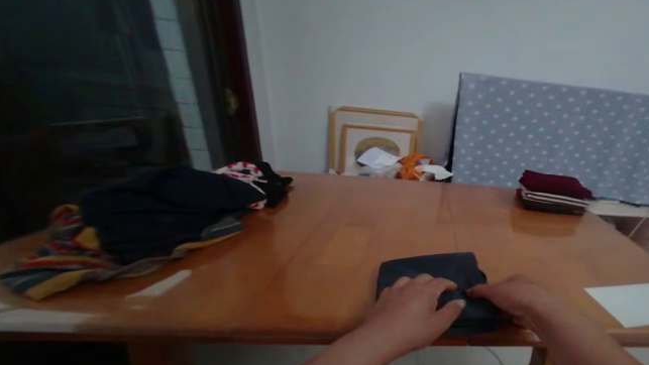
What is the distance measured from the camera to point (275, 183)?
1003 millimetres

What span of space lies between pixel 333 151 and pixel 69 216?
133.1 cm

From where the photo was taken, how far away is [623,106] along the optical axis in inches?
46.96

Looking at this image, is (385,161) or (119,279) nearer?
(119,279)

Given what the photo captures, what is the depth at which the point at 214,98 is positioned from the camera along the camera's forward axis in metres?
1.714

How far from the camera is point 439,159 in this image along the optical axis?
159.6 cm

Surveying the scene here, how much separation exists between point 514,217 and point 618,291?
391 millimetres

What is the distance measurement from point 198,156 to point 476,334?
5.833ft

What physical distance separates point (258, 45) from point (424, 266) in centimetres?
169.9

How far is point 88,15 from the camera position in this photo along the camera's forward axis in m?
2.750

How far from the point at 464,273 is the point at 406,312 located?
16.4 centimetres

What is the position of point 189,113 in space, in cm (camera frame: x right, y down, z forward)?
(-54.2, -40.6, 182.6)

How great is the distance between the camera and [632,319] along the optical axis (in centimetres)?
32.8

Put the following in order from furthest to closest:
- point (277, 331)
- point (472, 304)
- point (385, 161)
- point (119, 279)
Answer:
point (385, 161) → point (119, 279) → point (277, 331) → point (472, 304)

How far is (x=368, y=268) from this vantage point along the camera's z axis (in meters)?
0.544

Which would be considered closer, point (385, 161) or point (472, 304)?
point (472, 304)

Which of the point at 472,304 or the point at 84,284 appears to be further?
the point at 84,284

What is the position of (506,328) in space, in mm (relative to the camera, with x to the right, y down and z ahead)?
(232, 263, 365)

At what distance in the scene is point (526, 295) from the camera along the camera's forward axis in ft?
0.971

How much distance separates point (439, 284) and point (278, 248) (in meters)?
0.354

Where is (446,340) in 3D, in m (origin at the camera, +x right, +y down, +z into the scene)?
(0.158, 0.289, 0.399)

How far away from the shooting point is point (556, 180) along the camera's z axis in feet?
2.563

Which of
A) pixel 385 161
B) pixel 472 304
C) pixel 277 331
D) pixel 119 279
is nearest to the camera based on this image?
pixel 472 304
